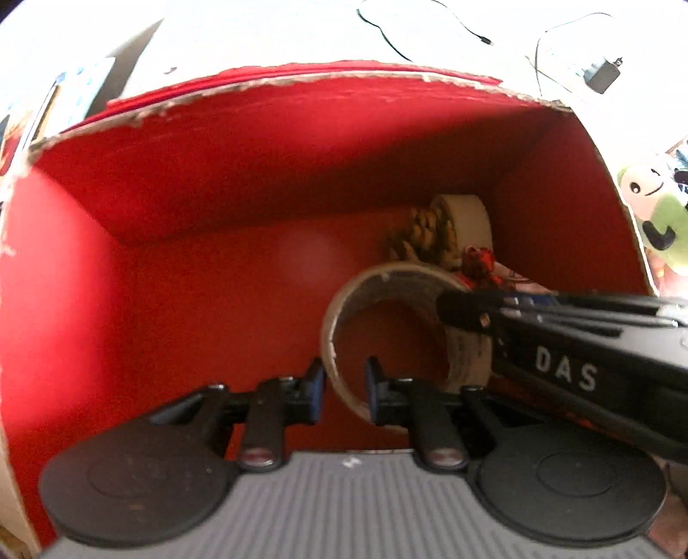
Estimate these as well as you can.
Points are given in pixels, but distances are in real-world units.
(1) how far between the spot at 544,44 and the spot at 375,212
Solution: The distance is about 48 centimetres.
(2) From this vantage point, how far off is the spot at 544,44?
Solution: 35 centimetres from the camera.
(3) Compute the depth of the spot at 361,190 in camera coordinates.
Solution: It's 20 centimetres away.
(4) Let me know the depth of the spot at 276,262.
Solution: I'd estimate 21 centimetres.
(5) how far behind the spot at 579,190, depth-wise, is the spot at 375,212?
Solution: It's 8 centimetres farther away.
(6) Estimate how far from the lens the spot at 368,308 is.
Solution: 21 centimetres, roughly.
